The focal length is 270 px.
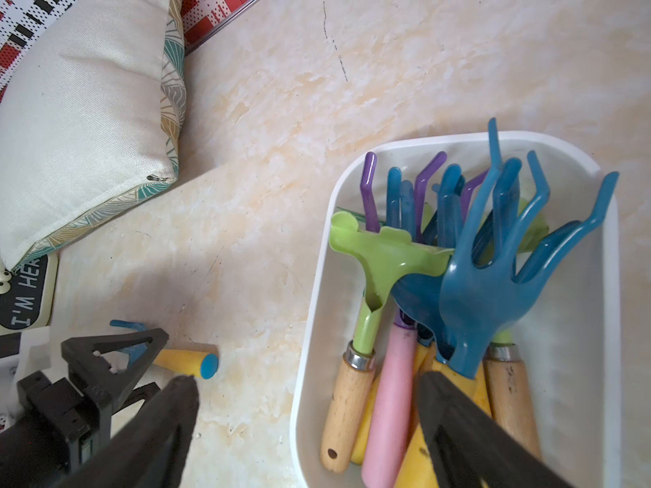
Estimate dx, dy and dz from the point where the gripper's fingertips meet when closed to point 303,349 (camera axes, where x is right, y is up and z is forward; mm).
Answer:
(-10, -24, 108)

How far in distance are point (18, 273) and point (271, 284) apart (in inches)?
21.60

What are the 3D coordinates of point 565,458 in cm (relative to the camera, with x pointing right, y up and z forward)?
(14.0, -11.8, 17.4)

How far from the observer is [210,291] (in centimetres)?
34.3

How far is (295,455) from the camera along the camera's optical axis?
0.187 m

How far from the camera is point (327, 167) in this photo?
316mm

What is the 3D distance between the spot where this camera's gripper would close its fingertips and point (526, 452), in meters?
0.061

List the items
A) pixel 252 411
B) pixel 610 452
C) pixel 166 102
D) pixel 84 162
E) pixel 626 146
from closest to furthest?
pixel 610 452
pixel 626 146
pixel 252 411
pixel 84 162
pixel 166 102

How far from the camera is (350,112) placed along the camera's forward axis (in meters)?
0.323

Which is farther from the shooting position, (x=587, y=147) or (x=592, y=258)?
(x=587, y=147)

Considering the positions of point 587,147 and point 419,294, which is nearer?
point 419,294

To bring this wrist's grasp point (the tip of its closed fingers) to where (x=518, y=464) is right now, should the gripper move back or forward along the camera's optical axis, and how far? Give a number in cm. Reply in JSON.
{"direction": "back", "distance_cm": 3.0}

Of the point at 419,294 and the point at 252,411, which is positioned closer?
the point at 419,294

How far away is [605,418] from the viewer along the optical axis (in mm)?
139

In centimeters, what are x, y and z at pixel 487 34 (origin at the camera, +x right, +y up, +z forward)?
(15.7, 19.2, 28.0)

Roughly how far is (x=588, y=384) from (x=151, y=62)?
55.5 centimetres

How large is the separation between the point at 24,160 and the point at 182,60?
0.260 meters

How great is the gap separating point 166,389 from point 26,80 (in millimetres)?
501

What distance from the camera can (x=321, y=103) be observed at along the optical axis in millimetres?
344

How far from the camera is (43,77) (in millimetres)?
327

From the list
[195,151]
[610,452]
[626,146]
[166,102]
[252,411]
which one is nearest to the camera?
[610,452]

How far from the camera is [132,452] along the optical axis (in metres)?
0.065

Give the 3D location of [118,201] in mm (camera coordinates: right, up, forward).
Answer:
(-284, 54, 351)

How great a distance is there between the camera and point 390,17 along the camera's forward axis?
0.334 meters

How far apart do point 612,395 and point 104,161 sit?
45.9cm

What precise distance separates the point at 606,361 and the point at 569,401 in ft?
0.173

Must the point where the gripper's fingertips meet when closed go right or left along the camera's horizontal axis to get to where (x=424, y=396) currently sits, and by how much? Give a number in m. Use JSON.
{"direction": "right", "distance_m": 0.039}
